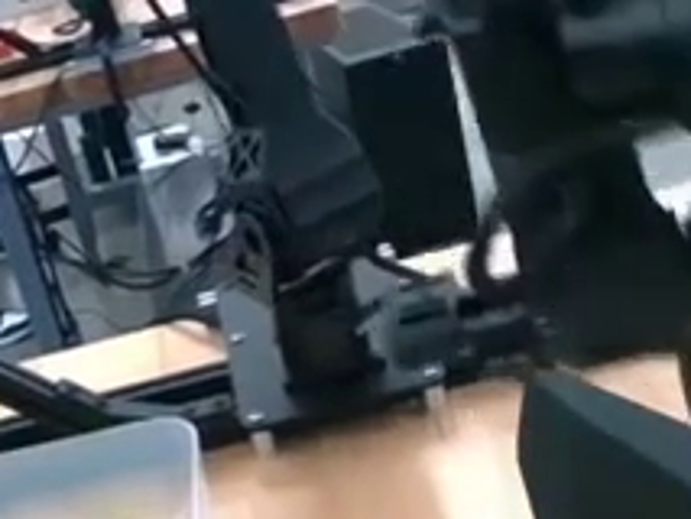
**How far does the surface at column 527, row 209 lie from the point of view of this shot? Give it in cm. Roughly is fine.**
Looks like 41 centimeters.

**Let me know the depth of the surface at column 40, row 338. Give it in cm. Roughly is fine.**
About 198 centimeters.

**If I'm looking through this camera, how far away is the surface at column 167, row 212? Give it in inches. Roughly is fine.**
Somewhere near 114 inches.

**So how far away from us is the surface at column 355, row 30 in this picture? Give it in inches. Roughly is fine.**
Around 108 inches.

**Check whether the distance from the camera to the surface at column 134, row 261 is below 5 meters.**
yep

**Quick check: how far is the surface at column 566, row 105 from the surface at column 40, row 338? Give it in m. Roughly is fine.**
Roughly 1.74 meters.

